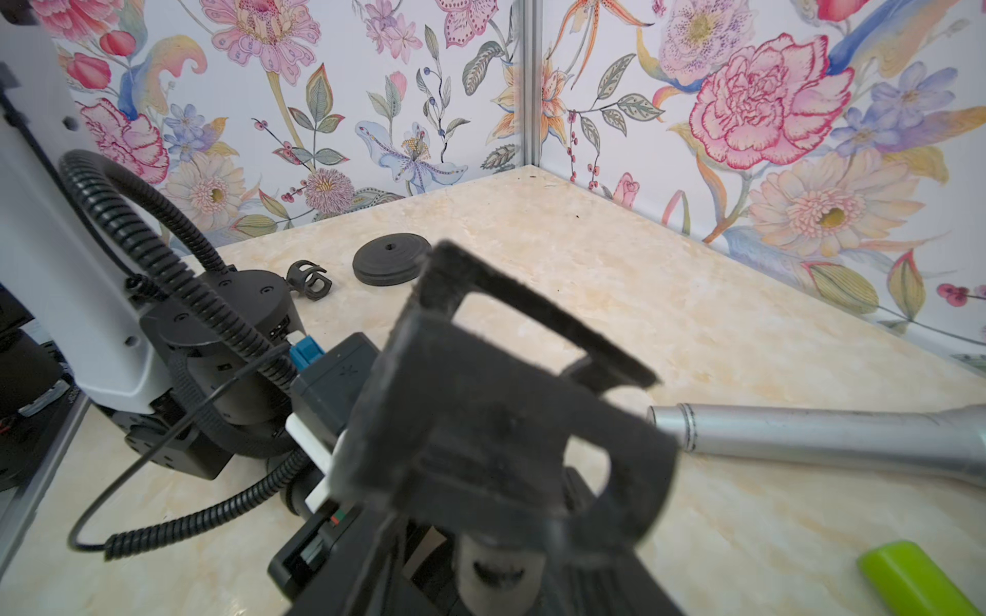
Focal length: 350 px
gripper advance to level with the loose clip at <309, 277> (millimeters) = 362
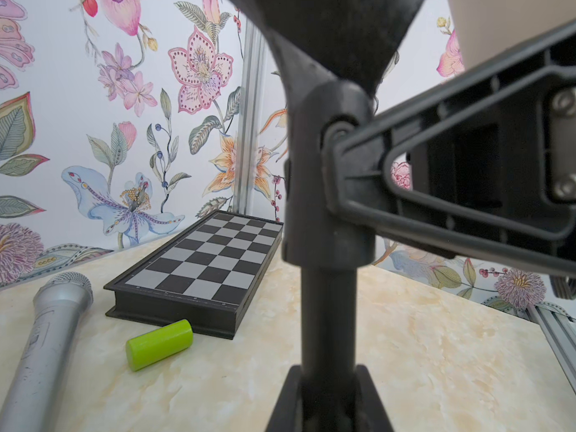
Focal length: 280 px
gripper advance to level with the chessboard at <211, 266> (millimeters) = 282
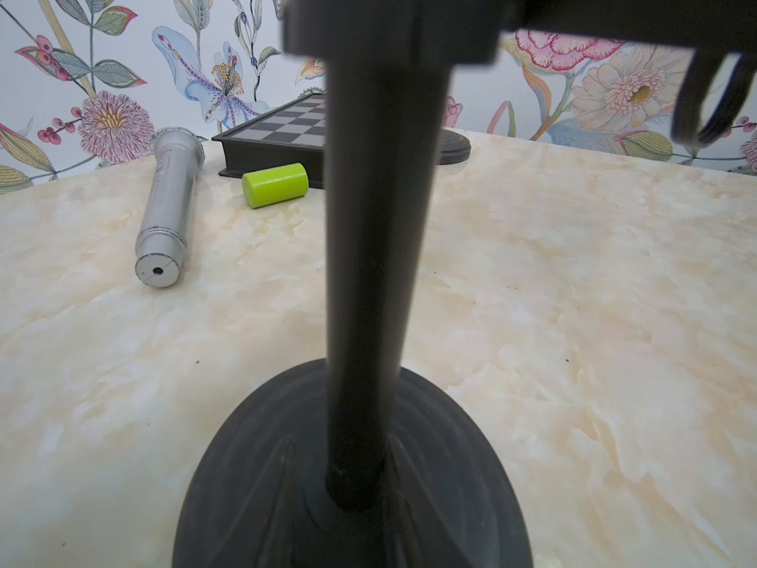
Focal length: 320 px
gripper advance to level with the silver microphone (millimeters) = 190
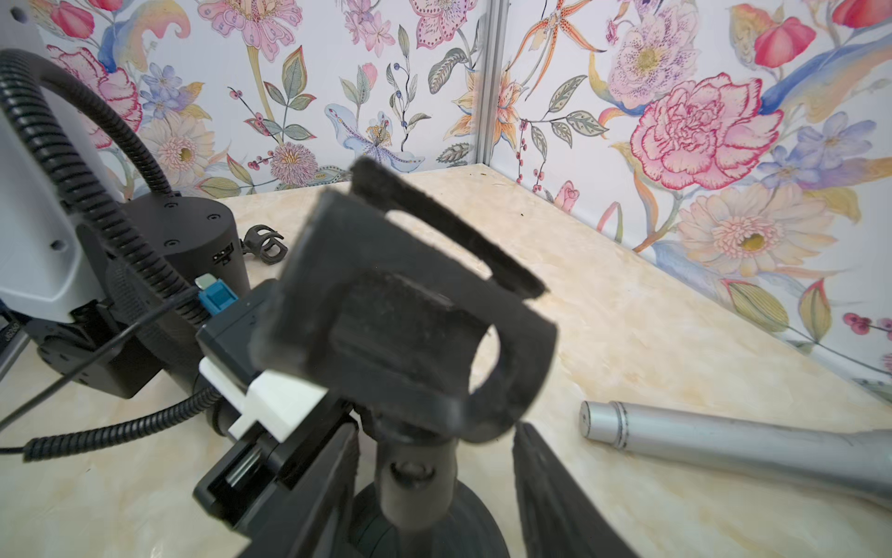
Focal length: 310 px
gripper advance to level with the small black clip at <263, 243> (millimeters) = 335
